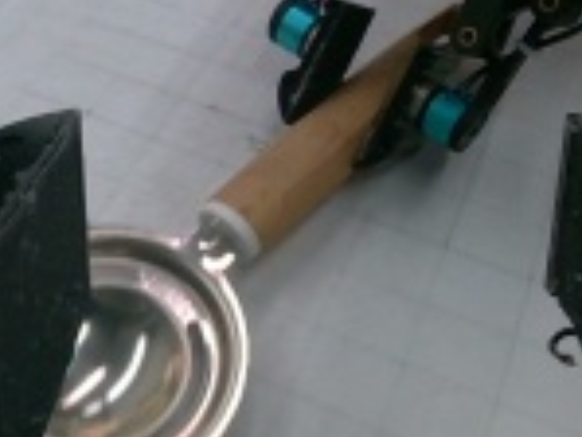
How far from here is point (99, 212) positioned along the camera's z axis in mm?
244

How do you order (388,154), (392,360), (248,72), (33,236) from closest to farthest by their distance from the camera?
(33,236), (392,360), (388,154), (248,72)

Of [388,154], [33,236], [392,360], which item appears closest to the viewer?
[33,236]

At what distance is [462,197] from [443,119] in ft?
0.112

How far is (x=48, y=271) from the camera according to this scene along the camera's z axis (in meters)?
0.088

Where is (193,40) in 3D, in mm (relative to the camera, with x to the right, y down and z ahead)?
(-34, -62, 290)

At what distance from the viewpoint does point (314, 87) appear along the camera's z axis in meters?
0.248

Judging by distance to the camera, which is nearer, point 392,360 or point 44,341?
point 44,341

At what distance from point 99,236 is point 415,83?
0.095m

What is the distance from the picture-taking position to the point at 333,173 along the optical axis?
23.8 cm

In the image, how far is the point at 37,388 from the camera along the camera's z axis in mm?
84

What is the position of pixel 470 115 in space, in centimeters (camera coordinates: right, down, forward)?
(4.8, -2.8, 23.1)

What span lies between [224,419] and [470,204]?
0.340ft

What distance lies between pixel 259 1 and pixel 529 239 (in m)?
0.129

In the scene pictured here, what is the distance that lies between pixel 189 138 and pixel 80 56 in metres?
0.053

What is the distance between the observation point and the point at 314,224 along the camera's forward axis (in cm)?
24.7

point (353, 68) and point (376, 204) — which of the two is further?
point (353, 68)

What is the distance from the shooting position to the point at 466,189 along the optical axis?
25.9 cm

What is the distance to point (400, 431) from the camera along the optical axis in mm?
213

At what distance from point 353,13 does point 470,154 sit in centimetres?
5.9

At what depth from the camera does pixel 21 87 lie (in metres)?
0.271

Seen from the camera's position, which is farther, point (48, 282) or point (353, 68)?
point (353, 68)

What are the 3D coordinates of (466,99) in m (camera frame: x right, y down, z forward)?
(0.047, -0.033, 0.230)
